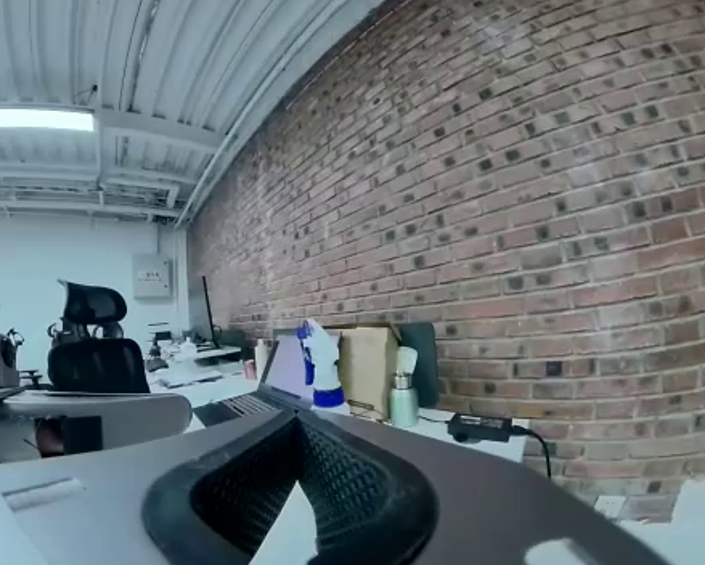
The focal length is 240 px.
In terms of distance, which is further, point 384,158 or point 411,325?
point 384,158

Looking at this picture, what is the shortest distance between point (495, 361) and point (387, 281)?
42.2cm

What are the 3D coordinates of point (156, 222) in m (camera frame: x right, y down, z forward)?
(-2.563, -0.829, 2.533)

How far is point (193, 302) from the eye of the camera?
4.557 ft

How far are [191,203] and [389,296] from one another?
8.066ft

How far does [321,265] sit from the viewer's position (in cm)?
108.4

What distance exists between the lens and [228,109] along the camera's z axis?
1.581m

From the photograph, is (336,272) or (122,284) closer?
(336,272)

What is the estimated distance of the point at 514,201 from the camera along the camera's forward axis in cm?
61.2

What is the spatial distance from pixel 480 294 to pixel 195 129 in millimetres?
2331

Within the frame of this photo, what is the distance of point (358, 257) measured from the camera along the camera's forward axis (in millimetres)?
955

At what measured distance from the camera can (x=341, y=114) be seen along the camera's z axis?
1.001 metres

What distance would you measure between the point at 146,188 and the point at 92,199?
68.4 cm

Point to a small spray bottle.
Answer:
(321, 361)

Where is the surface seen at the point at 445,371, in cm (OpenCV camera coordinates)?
(29.2, 27.0, 72.7)

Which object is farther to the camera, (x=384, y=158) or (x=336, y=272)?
(x=336, y=272)

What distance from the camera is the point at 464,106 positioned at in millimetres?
672

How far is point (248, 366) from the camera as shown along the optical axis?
1.052 metres
